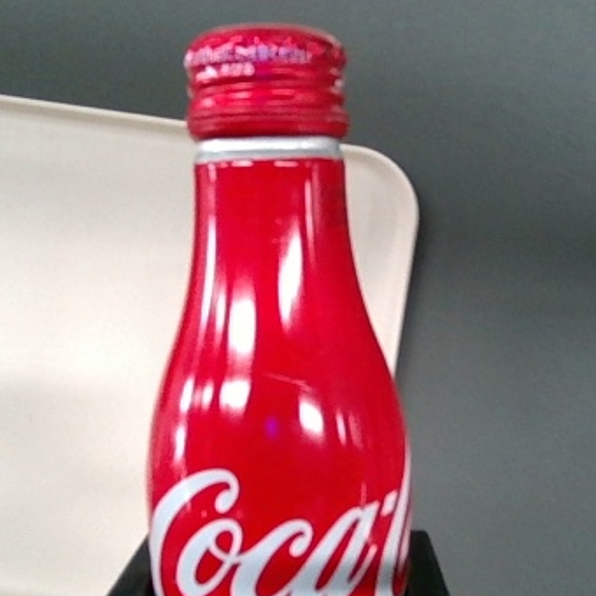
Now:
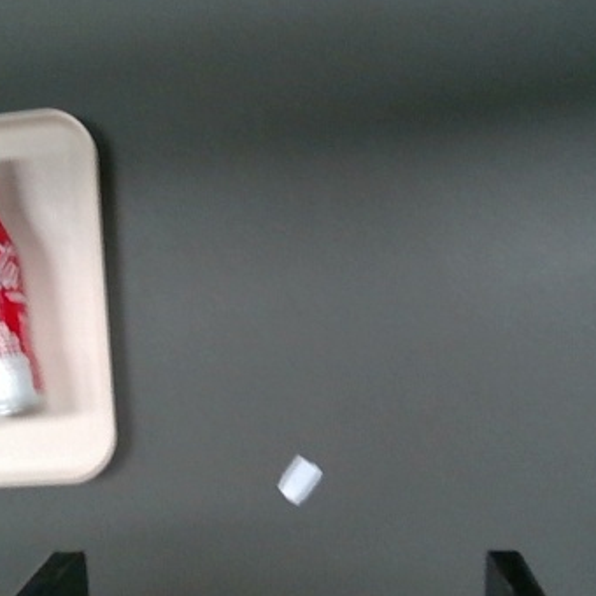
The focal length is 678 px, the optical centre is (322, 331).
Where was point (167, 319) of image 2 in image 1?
[458, 476]
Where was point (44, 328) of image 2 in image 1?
hidden
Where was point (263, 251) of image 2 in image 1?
out of view
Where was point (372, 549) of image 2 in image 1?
out of view
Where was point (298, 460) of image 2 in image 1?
out of view
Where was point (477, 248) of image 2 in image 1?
out of view
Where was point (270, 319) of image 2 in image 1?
out of view
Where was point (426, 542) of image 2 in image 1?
out of view
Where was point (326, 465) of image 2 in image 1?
out of view
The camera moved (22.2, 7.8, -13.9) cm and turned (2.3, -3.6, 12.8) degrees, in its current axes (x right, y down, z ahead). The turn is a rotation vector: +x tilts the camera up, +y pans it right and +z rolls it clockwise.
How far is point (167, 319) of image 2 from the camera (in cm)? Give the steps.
Match in image 1: (458, 476)
Lens distortion: small
Corrected for the turn = (458, 476) rotated by (-2.3, 3.6, -12.8) degrees = (537, 468)
Parallax in x = 537 − 167 = 370 px
Pixels from centre = 537 − 322 = 215 px
Depth = (focal length × move right − pixels from centre × move ahead) ÷ parallax = (678 × 22.2 − 215 × (-13.9)) ÷ 370 = (15051.6 − (-2988.5)) ÷ 370 = 18040.1 ÷ 370 = 48.8 cm
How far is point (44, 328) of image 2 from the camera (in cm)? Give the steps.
Match in image 1: hidden, so can't triangulate
Depth ≈ 49.3 cm
